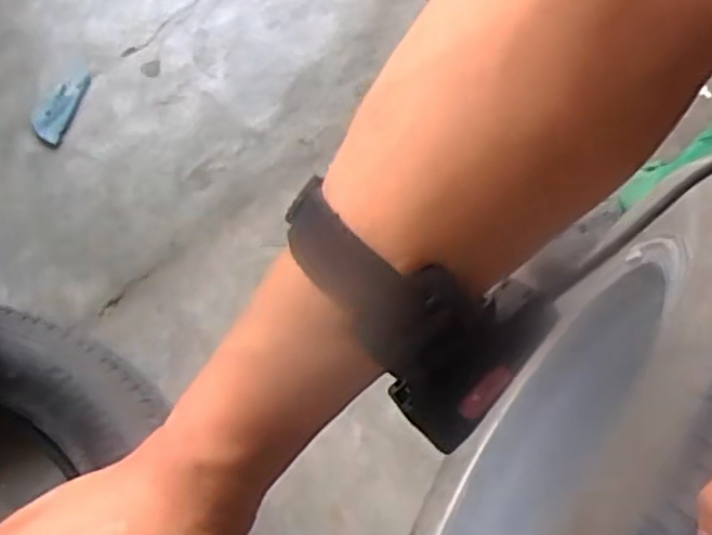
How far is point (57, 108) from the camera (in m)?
1.04
